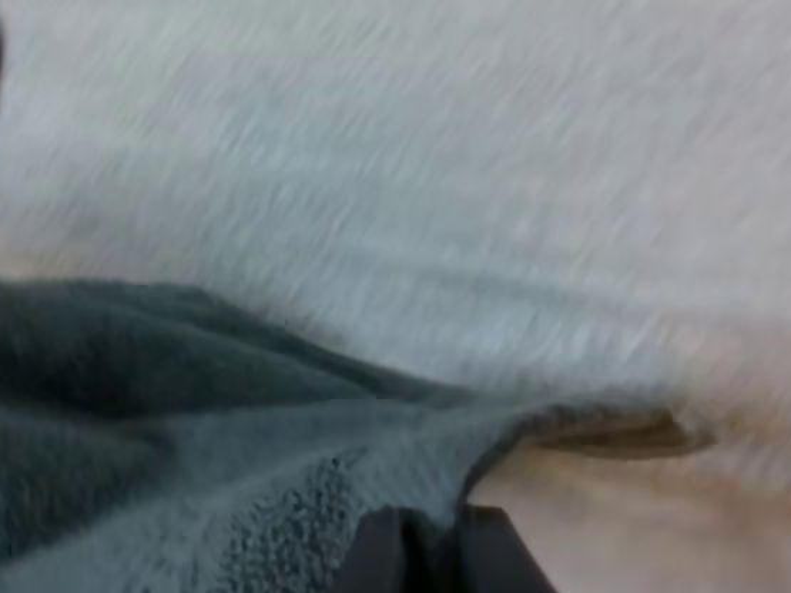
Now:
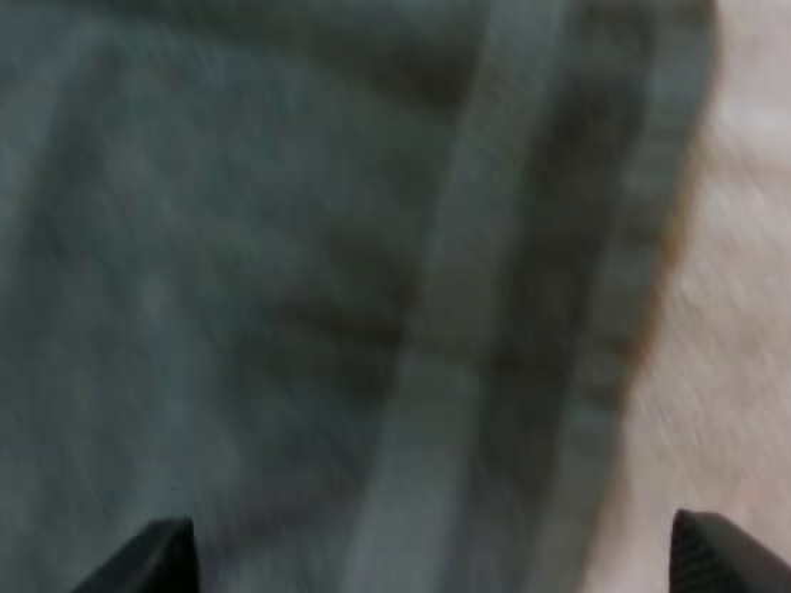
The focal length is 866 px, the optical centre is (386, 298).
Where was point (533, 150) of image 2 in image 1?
out of view
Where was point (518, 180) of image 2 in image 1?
out of view
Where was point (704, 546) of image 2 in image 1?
on the gripper
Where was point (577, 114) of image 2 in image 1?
out of view
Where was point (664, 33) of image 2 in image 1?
out of view
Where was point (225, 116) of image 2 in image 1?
out of view
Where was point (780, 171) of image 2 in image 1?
out of view
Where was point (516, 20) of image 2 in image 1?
out of view
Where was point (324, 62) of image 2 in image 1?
out of view
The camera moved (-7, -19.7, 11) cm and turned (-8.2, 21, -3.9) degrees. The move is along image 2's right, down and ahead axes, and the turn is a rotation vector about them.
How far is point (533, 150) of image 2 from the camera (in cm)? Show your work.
Match in image 1: out of view, so can't triangulate
Depth ≈ 28.5 cm
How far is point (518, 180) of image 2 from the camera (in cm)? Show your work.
Match in image 1: out of view, so can't triangulate
Depth ≈ 28.5 cm
